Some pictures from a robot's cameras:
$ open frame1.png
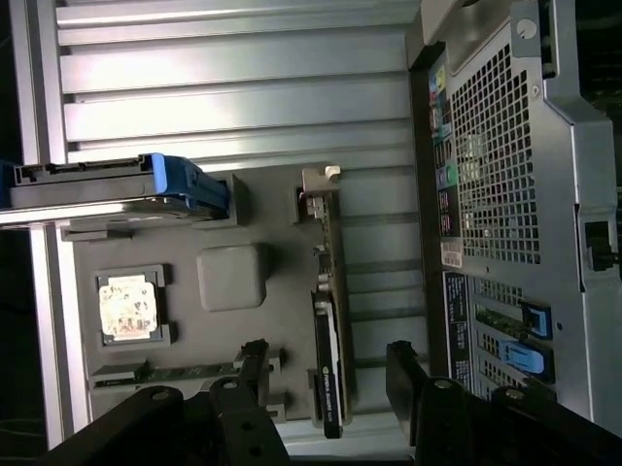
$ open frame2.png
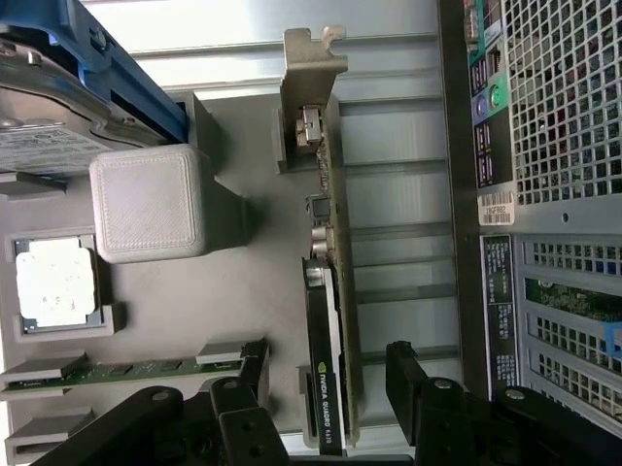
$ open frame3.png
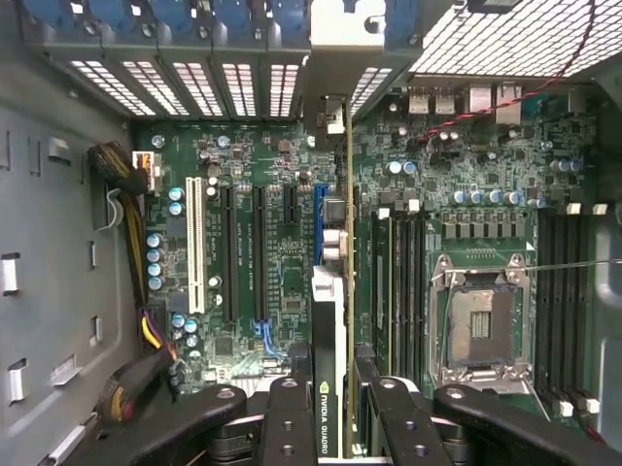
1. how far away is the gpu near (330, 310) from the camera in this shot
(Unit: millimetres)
129 millimeters
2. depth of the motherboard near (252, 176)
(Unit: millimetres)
253 millimeters
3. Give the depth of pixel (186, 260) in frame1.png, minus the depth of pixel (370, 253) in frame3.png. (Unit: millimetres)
48 millimeters
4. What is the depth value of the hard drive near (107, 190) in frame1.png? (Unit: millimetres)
162 millimeters
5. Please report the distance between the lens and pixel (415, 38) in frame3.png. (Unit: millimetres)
149 millimeters
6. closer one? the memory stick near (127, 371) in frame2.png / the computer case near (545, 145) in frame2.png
the computer case
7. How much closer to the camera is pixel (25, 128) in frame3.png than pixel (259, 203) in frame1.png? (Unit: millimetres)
172 millimeters
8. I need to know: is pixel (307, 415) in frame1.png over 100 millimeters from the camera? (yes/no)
yes
